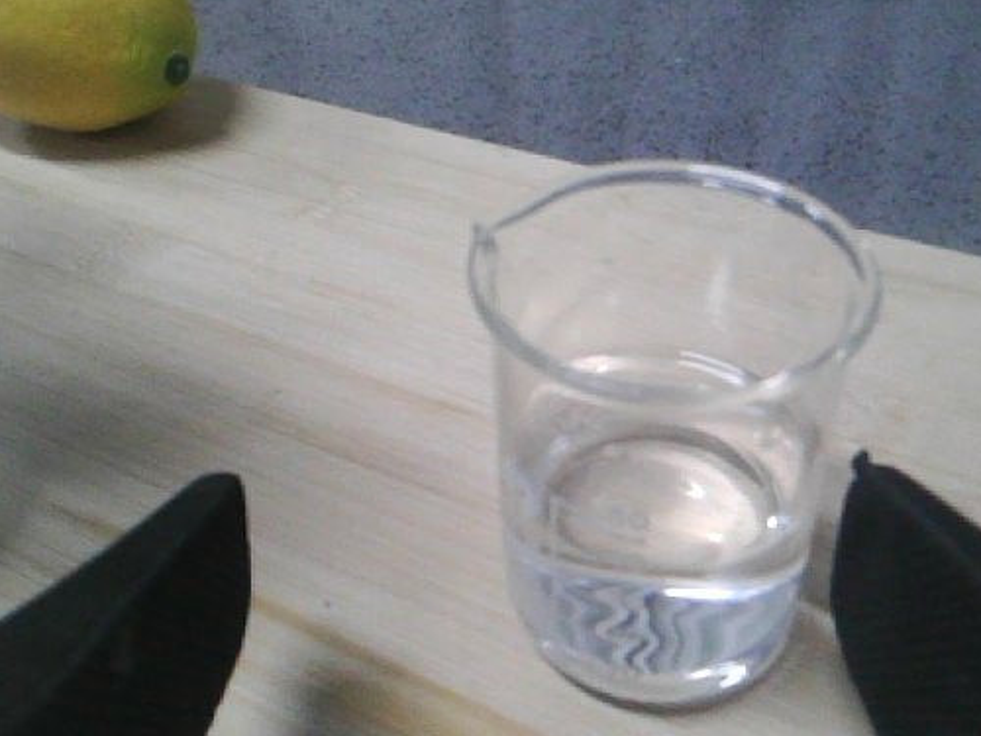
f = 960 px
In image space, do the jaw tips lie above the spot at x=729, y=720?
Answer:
yes
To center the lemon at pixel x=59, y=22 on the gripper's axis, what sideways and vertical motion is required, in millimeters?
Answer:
left: 122 millimeters, up: 45 millimeters
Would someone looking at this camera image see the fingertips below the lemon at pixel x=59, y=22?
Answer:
yes
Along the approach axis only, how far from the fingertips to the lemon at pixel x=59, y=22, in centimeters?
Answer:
15.1 centimeters
